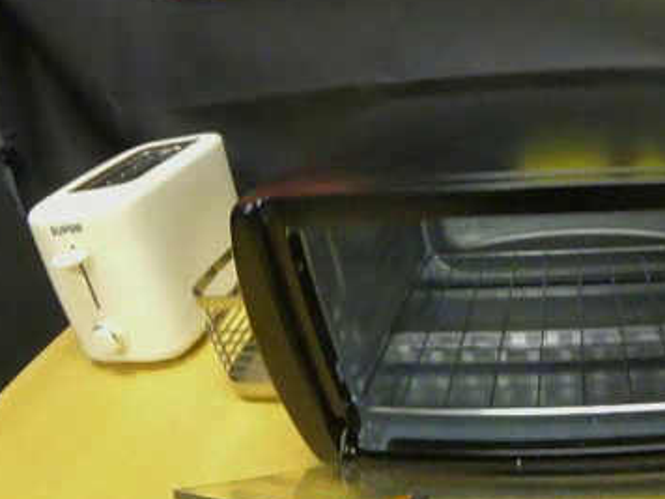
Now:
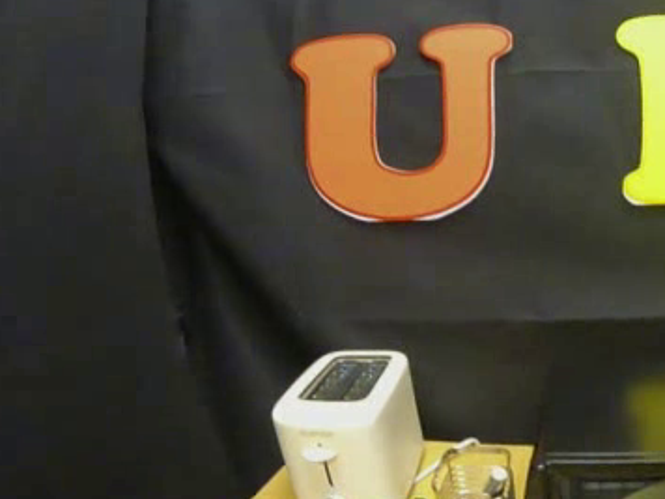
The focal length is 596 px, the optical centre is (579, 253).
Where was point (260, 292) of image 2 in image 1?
[83, 99]
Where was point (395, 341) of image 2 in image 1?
[216, 124]
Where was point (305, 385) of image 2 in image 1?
[84, 181]
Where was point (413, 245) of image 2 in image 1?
[246, 13]
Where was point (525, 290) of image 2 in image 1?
[374, 55]
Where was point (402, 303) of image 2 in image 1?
[231, 81]
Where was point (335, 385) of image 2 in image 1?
[112, 178]
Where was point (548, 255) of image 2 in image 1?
[401, 8]
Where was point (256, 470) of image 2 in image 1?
hidden
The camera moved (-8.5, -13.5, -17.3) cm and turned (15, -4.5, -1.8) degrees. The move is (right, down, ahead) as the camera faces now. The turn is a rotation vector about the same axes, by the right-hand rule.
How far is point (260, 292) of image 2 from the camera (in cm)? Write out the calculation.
Match in image 1: (83, 99)
Lens distortion: too large to triangulate
Estimated depth ≈ 76.1 cm
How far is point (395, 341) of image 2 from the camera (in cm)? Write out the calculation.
Match in image 1: (216, 124)
Lens distortion: too large to triangulate
Estimated depth ≈ 77.4 cm
